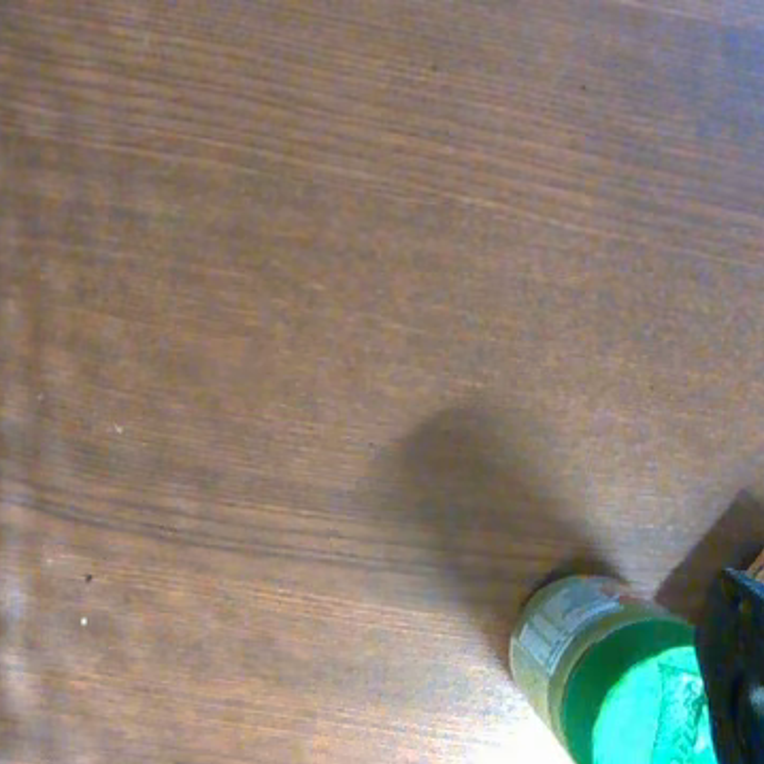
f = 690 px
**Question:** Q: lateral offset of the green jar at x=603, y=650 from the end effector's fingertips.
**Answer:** 100mm right, roughly.

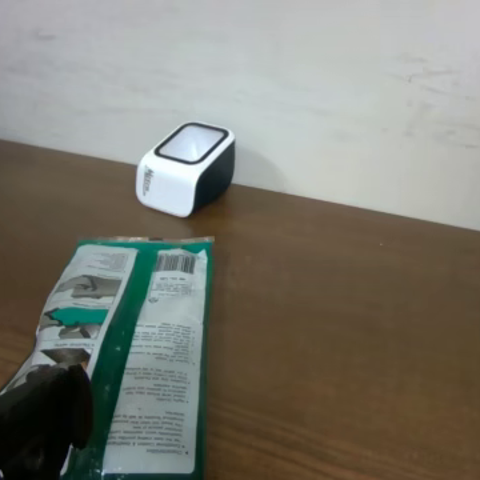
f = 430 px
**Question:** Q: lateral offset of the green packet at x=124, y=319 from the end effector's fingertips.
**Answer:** 131mm left, roughly.

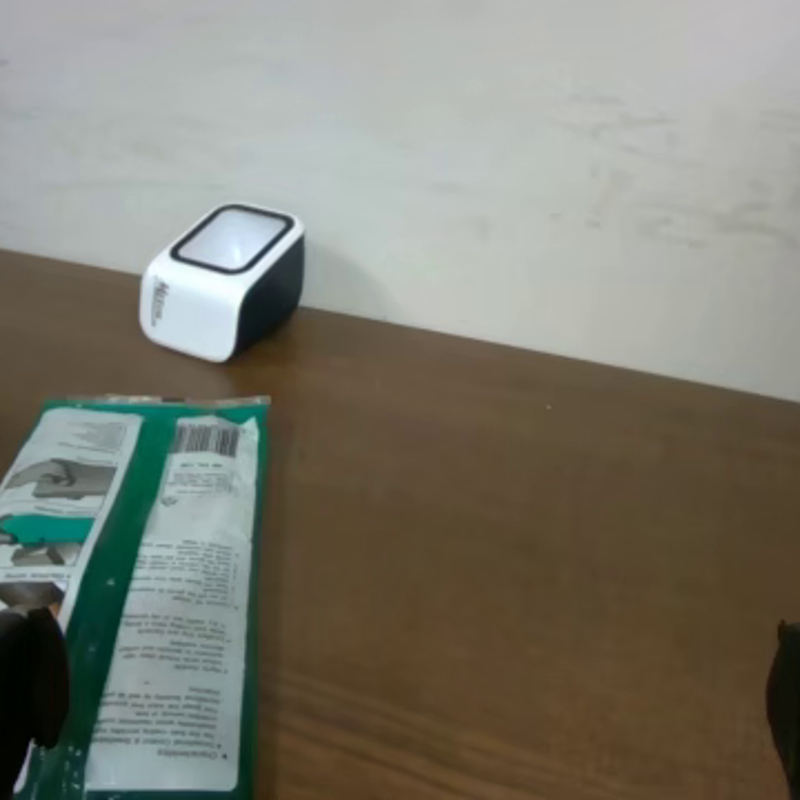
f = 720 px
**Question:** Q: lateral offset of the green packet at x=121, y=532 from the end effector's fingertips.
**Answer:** 131mm left, roughly.

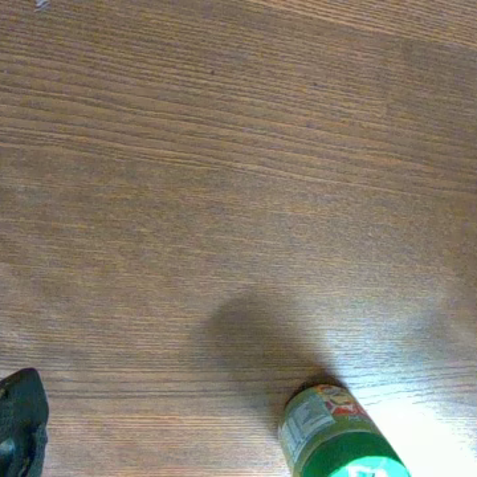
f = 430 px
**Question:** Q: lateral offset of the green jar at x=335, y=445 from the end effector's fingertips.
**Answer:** 44mm right, roughly.

